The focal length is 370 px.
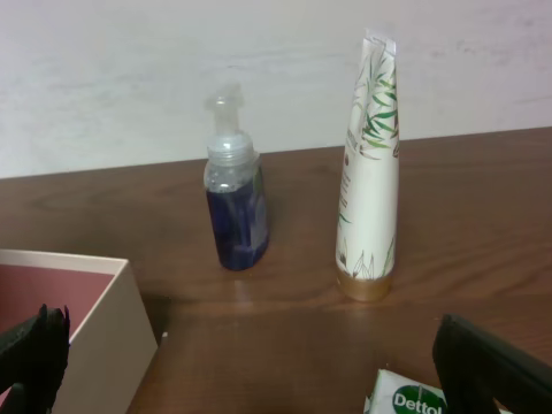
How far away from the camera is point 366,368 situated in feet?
0.896

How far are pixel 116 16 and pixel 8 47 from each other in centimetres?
16.2

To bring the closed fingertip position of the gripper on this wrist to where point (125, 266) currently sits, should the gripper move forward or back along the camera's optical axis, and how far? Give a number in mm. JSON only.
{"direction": "forward", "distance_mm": 149}

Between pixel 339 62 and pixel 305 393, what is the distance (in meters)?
0.436

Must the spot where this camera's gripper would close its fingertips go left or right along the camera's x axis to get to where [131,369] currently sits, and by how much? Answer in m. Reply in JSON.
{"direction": "left", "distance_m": 0.093}

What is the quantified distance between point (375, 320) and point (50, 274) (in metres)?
0.256

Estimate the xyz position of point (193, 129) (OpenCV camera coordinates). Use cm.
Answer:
(-12.7, -12.0, 56.8)

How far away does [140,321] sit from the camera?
10.35 inches

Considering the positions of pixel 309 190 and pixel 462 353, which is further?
pixel 309 190

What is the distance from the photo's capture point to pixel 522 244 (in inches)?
14.94

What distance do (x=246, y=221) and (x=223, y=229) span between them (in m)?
0.023

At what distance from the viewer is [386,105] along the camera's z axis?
0.247 meters

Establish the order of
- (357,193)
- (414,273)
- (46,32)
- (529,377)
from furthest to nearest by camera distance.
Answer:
(46,32) > (414,273) > (357,193) > (529,377)

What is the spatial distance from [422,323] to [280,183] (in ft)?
0.897

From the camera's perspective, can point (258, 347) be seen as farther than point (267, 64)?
No

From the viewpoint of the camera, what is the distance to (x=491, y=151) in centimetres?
55.8

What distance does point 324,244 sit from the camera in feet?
1.307

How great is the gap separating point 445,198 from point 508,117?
24.5 cm

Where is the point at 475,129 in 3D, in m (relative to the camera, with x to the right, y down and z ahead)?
(0.312, -0.122, 0.606)

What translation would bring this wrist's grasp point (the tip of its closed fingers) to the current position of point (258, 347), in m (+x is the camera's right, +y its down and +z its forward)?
(-0.007, 0.076, 0.198)

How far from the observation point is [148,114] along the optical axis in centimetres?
55.0

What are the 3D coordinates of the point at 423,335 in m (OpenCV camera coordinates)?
(0.113, 0.099, 0.295)

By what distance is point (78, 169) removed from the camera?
23.24 inches

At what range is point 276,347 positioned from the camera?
0.957ft

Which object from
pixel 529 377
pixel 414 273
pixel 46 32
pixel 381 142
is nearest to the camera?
pixel 529 377

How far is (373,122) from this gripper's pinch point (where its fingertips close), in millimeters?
196

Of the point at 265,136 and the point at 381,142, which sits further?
the point at 265,136
